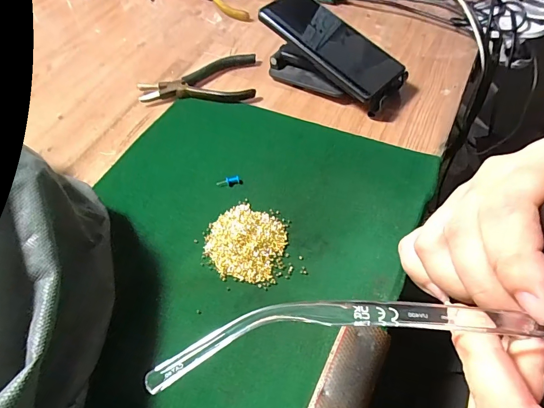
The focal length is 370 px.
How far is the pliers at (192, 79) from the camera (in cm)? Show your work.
Opposite edges: (138, 98), (255, 91)
Physical size parallel to the image plane ≈ 14.4 cm
Size in the image = √((255 − 138)² + (98 − 91)²) = 117 px
Distance from the camera = focal length × physical size ÷ size in the image = 370 × 14.4 ÷ 117 = 45.5 cm
